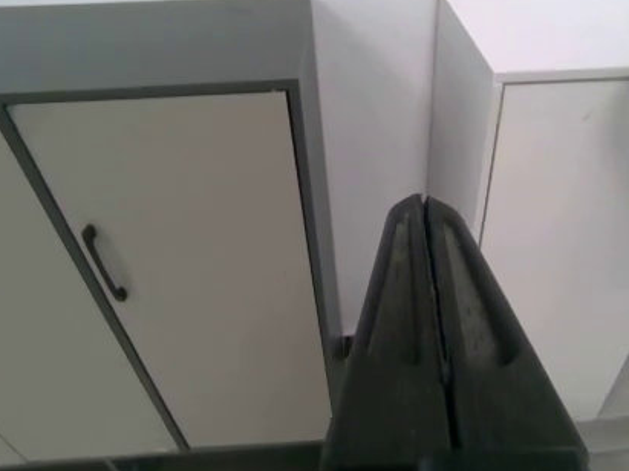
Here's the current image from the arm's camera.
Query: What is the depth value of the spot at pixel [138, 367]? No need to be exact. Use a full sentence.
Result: The spot at pixel [138, 367] lies at roughly 65 centimeters from the camera.
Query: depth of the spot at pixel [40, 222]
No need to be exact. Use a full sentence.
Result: The camera depth at the spot at pixel [40, 222] is 50 centimeters.
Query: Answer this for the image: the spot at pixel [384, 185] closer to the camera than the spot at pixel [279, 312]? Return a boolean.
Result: false
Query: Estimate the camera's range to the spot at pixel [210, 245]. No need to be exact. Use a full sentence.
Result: The z-distance from the camera to the spot at pixel [210, 245] is 52 centimeters.
